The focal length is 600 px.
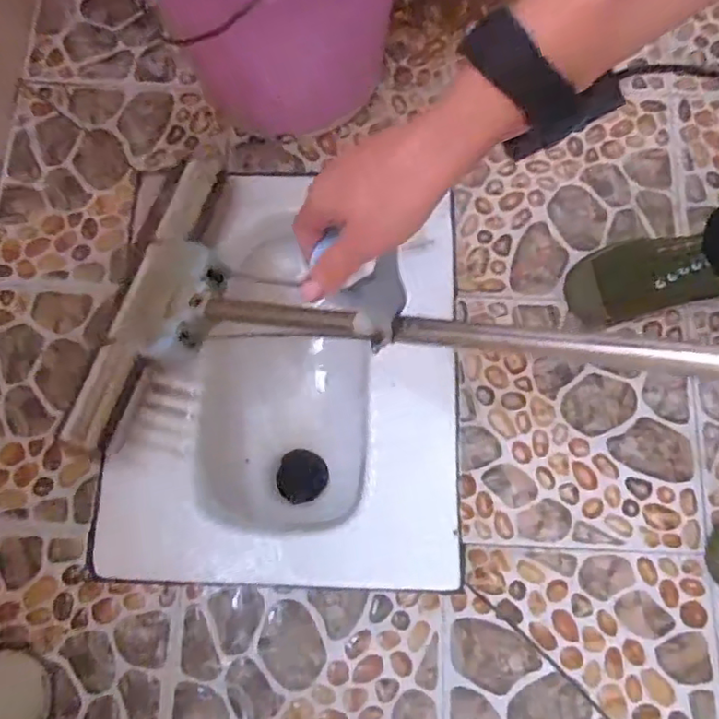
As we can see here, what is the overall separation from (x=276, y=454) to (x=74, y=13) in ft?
2.332

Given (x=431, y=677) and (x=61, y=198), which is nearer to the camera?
(x=431, y=677)

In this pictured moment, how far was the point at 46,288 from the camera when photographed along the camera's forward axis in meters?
0.786

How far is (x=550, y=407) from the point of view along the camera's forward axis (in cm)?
73.9

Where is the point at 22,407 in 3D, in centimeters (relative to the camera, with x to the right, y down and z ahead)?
(-41.6, 6.0, 74.5)

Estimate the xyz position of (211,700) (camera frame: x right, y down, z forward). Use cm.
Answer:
(-16.3, 37.5, 66.5)

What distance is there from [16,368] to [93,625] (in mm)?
325

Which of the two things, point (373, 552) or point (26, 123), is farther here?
point (26, 123)

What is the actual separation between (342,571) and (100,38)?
2.680 feet

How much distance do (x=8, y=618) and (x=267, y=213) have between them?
0.586m

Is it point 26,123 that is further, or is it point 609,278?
point 26,123

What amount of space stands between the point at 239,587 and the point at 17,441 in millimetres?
326

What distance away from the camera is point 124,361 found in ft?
2.373

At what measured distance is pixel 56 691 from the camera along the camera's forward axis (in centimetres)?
65.9

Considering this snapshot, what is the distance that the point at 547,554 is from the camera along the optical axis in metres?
0.701

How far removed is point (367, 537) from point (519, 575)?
18.0 centimetres

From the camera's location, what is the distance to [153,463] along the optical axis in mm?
742

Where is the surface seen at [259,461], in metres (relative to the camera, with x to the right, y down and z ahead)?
(-0.152, 0.155, 0.920)

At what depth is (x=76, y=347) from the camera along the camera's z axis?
2.502 feet

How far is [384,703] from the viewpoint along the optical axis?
0.657 meters

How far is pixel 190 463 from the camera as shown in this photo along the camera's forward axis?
0.749 meters
